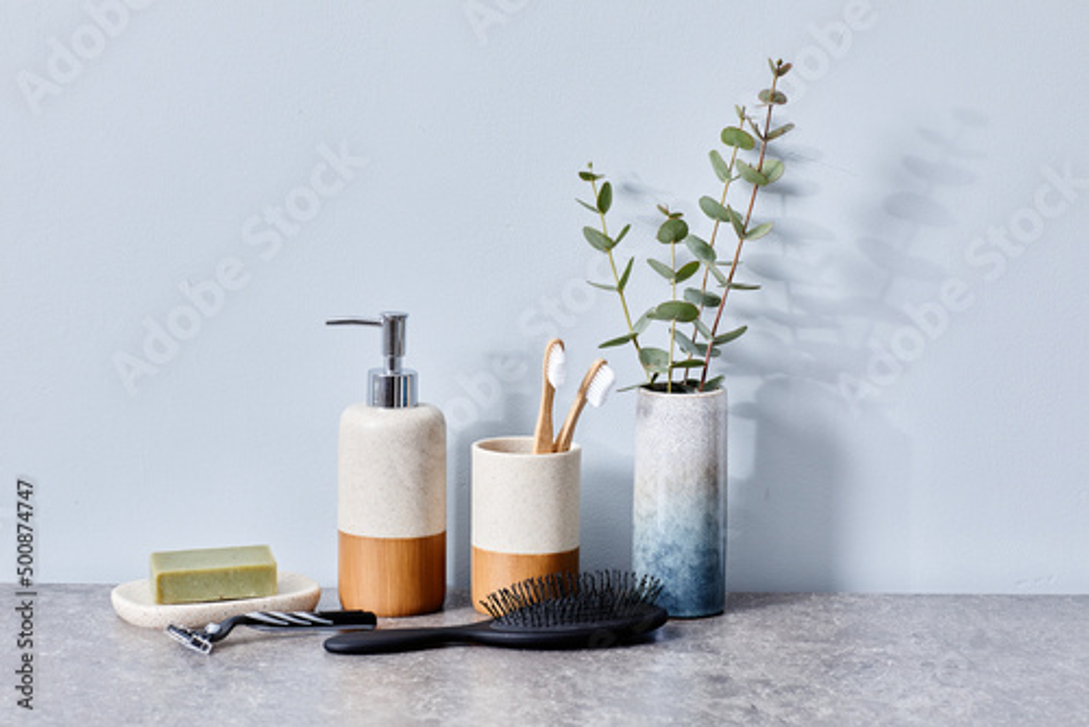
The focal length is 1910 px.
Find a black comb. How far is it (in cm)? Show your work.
Position in the image: (539, 614)
Edges: (325, 645), (656, 597)
Size in the image = sqrt((656 - 325)^2 + (645 - 597)^2) = 334 px
Physical size: about 20.9 cm
Depth = focal length * physical size / size in the image = 1910 * 20.9 / 334 = 119.5 cm
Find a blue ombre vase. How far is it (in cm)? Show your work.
Position in the image: (682, 499)
Edges: (676, 395), (687, 617)
Size in the image = sqrt((687 - 676)^2 + (617 - 395)^2) = 222 px
Physical size: about 14.4 cm
Depth = focal length * physical size / size in the image = 1910 * 14.4 / 222 = 123.9 cm
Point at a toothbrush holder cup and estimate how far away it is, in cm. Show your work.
Position in the image: (523, 514)
Edges: (482, 612), (532, 438)
Size in the image = sqrt((532 - 482)^2 + (612 - 438)^2) = 181 px
Physical size: about 11.6 cm
Depth = focal length * physical size / size in the image = 1910 * 11.6 / 181 = 122.4 cm
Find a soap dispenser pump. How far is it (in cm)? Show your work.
Position in the image: (390, 488)
Edges: (388, 314), (395, 614)
Size in the image = sqrt((395 - 388)^2 + (614 - 314)^2) = 300 px
Physical size: about 19.3 cm
Depth = focal length * physical size / size in the image = 1910 * 19.3 / 300 = 122.9 cm
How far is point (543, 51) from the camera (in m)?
1.280
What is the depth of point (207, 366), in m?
1.299
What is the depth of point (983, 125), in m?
1.292
